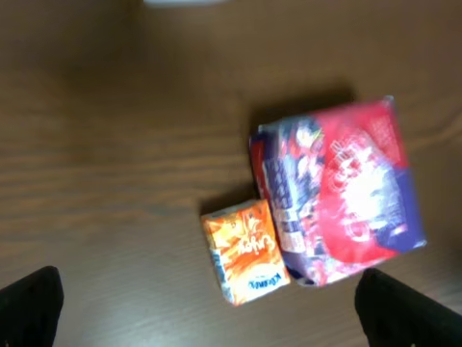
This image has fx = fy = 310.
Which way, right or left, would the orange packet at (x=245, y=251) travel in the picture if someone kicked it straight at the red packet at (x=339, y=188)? Right
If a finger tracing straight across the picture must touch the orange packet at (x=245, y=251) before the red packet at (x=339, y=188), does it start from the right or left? Left
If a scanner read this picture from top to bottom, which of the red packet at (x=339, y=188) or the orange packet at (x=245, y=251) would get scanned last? The orange packet
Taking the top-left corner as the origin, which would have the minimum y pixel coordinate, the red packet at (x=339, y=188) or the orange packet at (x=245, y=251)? The red packet
